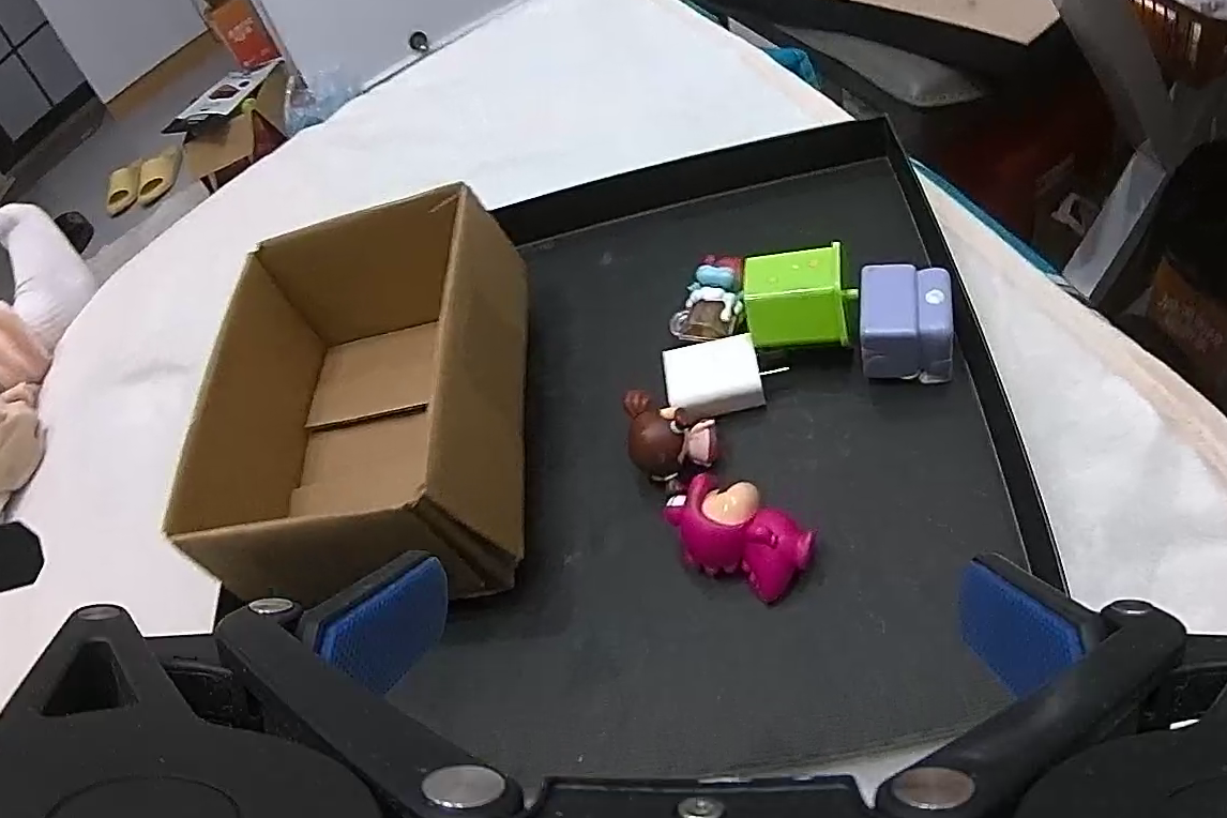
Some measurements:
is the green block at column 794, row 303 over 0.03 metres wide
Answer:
yes
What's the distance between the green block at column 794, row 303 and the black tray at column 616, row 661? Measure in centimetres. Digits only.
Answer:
18.8
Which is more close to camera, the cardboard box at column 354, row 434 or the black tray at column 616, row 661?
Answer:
black tray
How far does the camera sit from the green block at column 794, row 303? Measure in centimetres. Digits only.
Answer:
38.2
